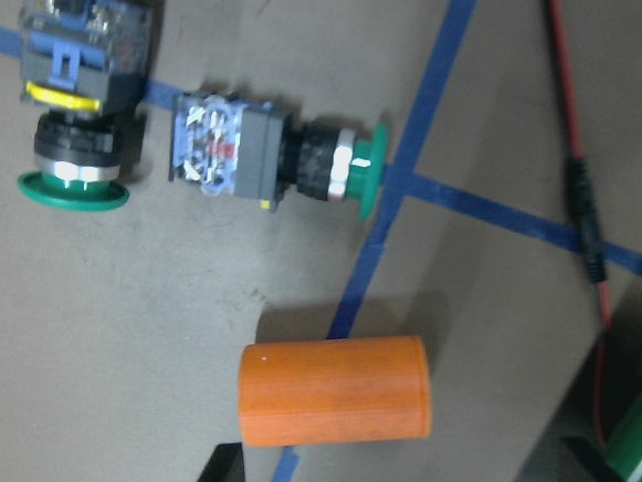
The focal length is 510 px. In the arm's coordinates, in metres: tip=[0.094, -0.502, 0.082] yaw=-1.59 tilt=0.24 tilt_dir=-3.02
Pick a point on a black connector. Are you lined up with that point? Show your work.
Black connector: at (580, 198)
Going straight down, the gripper lands at: (379, 341)
Error right in the image ≈ 0.089 m
Error up in the image ≈ 0.059 m
Image right, in the arm's axes = (cos(yaw), sin(yaw)) = (cos(-1.59), sin(-1.59)) = (-0.019, -1.000)
Image up, in the arm's axes = (-sin(yaw), cos(yaw)) = (1.000, -0.019)
Move = error right × image right + error up × image up = 0.089 × (-0.019, -1.000) + 0.059 × (1.000, -0.019) = (0.057, -0.090) m
Target = tip + move = (0.094, -0.502) + (0.057, -0.090) = (0.151, -0.592) m
Length of the move = √(0.057² + (-0.090)²) = 0.107 m
Lined up (within 0.02 m)? 0.107 ≥ 0.02, so no
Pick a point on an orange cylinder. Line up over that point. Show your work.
Orange cylinder: at (347, 389)
Going straight down, the gripper lands at: (379, 341)
Error right in the image ≈ -0.015 m
Error up in the image ≈ -0.014 m
Image right, in the arm's axes = (cos(yaw), sin(yaw)) = (cos(-1.59), sin(-1.59)) = (-0.019, -1.000)
Image up, in the arm's axes = (-sin(yaw), cos(yaw)) = (1.000, -0.019)
Move = error right × image right + error up × image up = -0.015 × (-0.019, -1.000) + (-0.014) × (1.000, -0.019) = (-0.014, 0.015) m
Target = tip + move = (0.094, -0.502) + (-0.014, 0.015) = (0.080, -0.487) m
Length of the move = √((-0.014)² + 0.015²) = 0.021 m
Lined up already (within 0.02 m)? 0.021 ≥ 0.02, so no
